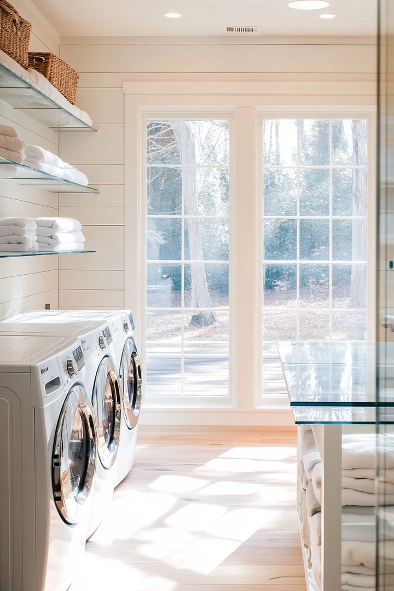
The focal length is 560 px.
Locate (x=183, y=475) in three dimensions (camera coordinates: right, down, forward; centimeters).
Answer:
(-8, 101, 312)

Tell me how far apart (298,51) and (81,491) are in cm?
316

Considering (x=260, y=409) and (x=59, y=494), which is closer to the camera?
(x=59, y=494)

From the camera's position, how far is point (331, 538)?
1561mm

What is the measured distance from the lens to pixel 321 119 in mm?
3887

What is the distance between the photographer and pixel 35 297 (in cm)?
344

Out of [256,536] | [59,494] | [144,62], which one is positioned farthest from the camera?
[144,62]

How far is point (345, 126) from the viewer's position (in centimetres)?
390

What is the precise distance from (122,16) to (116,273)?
5.37 feet

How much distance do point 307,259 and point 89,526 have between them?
2.38 m

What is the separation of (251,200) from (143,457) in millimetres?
1861

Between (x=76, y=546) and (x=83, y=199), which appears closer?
(x=76, y=546)

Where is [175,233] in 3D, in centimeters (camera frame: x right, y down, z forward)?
(-15, -44, 396)

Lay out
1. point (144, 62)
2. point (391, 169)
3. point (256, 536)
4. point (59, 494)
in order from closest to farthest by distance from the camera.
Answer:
point (391, 169)
point (59, 494)
point (256, 536)
point (144, 62)

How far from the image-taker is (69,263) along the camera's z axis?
3.90 metres

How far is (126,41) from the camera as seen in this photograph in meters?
3.80

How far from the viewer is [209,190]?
3947 mm

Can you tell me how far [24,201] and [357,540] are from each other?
8.15ft

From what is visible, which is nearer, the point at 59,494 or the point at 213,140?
the point at 59,494

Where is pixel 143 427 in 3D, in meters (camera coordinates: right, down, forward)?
(-0.38, 0.93, 3.92)

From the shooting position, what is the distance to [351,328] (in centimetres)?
397

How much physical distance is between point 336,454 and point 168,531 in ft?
4.09

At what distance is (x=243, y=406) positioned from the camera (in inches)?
154
